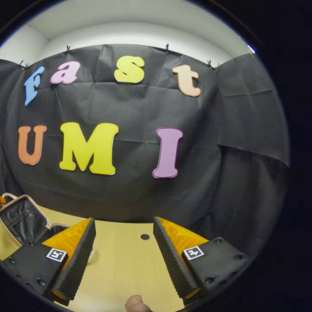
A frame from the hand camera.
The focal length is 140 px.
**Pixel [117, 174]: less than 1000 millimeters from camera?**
Yes

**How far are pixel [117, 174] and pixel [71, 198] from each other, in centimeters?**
36.1 centimeters

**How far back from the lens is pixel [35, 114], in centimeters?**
63.4 centimeters

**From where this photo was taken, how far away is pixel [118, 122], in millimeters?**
723 millimeters

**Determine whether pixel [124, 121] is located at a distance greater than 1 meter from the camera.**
No

